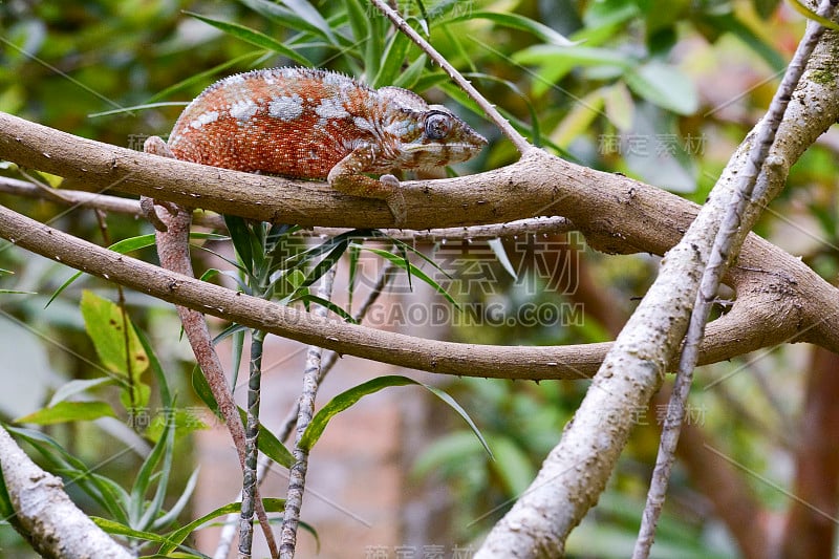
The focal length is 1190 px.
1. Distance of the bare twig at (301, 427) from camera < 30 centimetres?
no
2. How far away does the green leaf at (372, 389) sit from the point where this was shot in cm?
approximately 63.9 centimetres
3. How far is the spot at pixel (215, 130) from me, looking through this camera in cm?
approximately 75.8 centimetres
